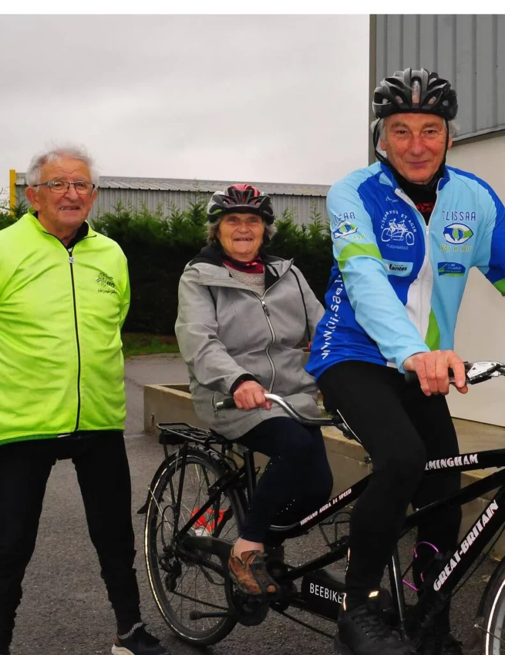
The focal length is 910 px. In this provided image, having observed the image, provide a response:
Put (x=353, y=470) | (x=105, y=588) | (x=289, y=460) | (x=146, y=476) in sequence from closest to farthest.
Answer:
(x=289, y=460) < (x=105, y=588) < (x=353, y=470) < (x=146, y=476)

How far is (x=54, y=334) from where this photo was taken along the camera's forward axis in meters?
3.70

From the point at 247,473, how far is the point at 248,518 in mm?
268

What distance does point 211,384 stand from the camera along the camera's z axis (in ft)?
12.1

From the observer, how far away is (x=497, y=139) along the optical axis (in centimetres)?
802

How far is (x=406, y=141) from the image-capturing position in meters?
3.29

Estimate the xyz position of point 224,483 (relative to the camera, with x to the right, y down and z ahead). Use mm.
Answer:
(-127, 700, 4062)

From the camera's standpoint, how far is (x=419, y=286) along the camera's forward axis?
3.22 metres

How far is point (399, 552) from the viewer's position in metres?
3.29

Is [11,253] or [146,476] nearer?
[11,253]

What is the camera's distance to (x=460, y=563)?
2998 mm

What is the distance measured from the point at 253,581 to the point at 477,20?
6.08m

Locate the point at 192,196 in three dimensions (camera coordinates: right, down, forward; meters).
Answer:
(-1.89, -4.08, 28.33)

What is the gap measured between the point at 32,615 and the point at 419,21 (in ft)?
21.8

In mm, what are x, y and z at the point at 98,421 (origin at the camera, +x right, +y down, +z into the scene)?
(-642, 394, 3785)

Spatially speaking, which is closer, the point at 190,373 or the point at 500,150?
the point at 190,373

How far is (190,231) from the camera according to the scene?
18.8 metres

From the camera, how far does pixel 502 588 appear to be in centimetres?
285

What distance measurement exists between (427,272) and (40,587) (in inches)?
118

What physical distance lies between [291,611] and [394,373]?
1.87m

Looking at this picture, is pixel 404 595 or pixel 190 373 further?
pixel 190 373

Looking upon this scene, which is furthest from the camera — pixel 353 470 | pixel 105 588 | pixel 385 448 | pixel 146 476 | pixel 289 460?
pixel 146 476

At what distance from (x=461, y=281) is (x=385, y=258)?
298 millimetres
